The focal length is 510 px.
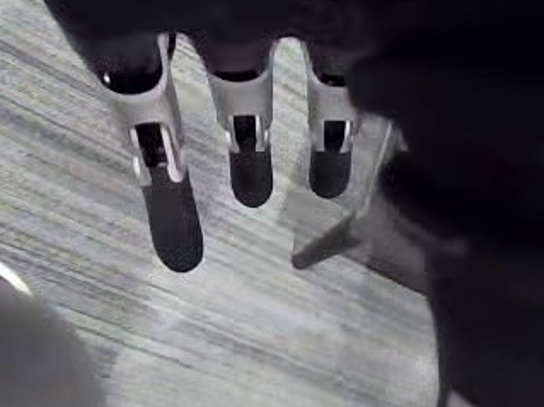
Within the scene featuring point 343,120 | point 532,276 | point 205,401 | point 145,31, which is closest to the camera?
point 532,276

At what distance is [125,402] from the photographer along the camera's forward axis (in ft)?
1.703

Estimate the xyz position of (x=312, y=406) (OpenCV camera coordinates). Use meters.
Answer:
(0.049, 0.244, 0.590)

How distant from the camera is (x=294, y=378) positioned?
589 mm

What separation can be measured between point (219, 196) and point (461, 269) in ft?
1.783

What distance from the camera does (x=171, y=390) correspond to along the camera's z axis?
0.537m

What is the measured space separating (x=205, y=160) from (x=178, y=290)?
152 millimetres

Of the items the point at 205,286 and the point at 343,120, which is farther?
the point at 205,286

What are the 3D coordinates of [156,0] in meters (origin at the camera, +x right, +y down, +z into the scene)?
(-0.018, -0.031, 0.084)

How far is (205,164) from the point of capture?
0.605 m

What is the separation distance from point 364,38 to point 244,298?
540 millimetres

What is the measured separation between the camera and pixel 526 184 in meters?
0.057

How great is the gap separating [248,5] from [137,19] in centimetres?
2.1

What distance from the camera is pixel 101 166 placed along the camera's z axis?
22.16 inches

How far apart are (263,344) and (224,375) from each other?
57mm

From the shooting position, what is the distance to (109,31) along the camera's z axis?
94 millimetres

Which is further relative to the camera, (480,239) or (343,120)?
(343,120)

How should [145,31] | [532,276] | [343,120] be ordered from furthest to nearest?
[343,120] → [145,31] → [532,276]

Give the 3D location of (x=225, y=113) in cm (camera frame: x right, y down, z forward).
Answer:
(-1.4, -2.8, 16.8)

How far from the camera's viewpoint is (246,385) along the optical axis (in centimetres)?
56.6

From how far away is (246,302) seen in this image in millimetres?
587

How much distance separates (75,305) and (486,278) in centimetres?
52.2

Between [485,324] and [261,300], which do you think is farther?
[261,300]
